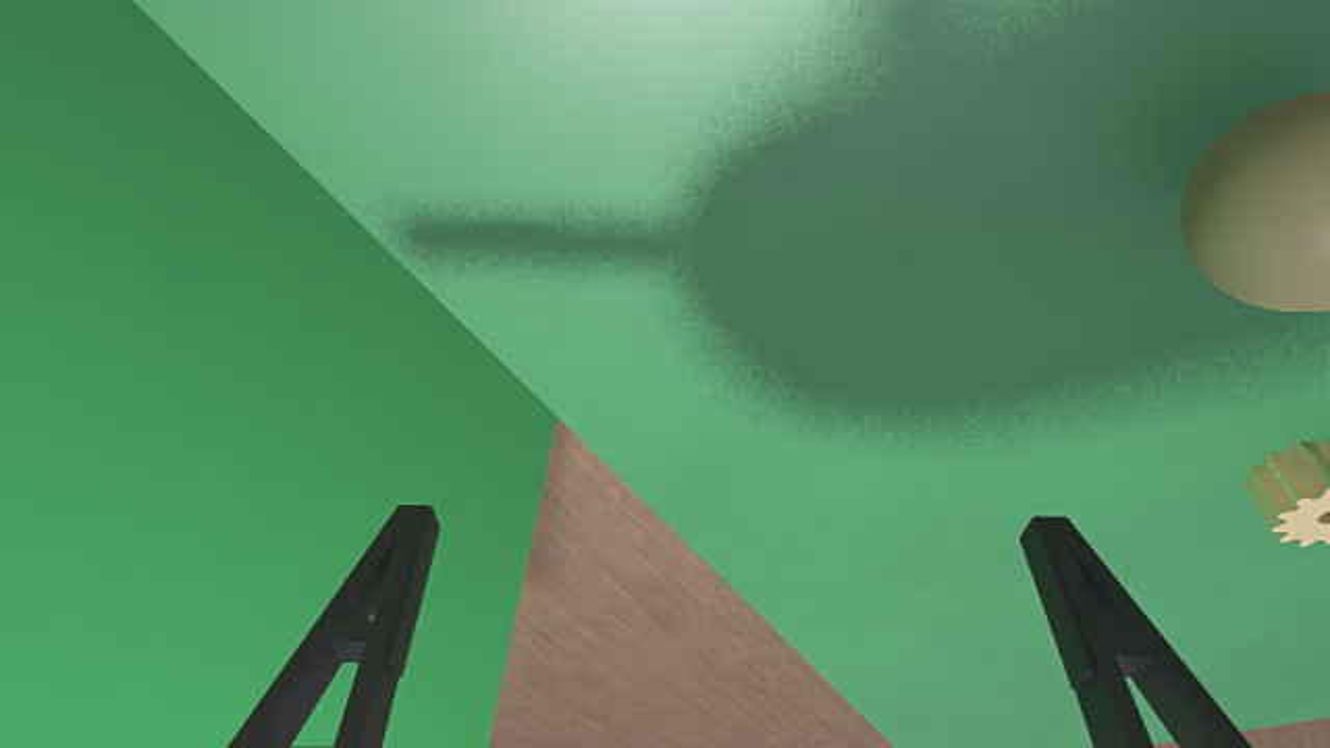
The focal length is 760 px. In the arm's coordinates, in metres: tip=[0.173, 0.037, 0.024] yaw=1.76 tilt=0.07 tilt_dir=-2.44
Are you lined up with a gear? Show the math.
Gear: at (1295, 491)
Where the gripper would land: (726, 246)
Gap right in the image ≈ 0.157 m
Gap up in the image ≈ -0.063 m
Image right, in the arm's axes = (cos(yaw), sin(yaw)) = (cos(1.76), sin(1.76)) = (-0.188, 0.982)
Image up, in the arm's axes = (-sin(yaw), cos(yaw)) = (-0.982, -0.188)
Move = gap right × image right + gap up × image up = 0.157 × (-0.188, 0.982) + (-0.063) × (-0.982, -0.188) = (0.032, 0.166) m
Target = tip + move = (0.173, 0.037) + (0.032, 0.166) = (0.205, 0.203) m
Distance to move = √(0.032² + 0.166²) = 0.169 m
Lined up (within 0.02 m)? 0.169 ≥ 0.02, so no
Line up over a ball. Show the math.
Ball: at (1266, 206)
Where the gripper would land: (726, 246)
Gap right in the image ≈ 0.090 m
Gap up in the image ≈ 0.033 m
Image right, in the arm's axes = (cos(yaw), sin(yaw)) = (cos(1.76), sin(1.76)) = (-0.188, 0.982)
Image up, in the arm's axes = (-sin(yaw), cos(yaw)) = (-0.982, -0.188)
Move = gap right × image right + gap up × image up = 0.090 × (-0.188, 0.982) + 0.033 × (-0.982, -0.188) = (-0.049, 0.082) m
Target = tip + move = (0.173, 0.037) + (-0.049, 0.082) = (0.124, 0.119) m
Distance to move = √((-0.049)² + 0.082²) = 0.096 m
Already lined up (within 0.02 m)? 0.096 ≥ 0.02, so no
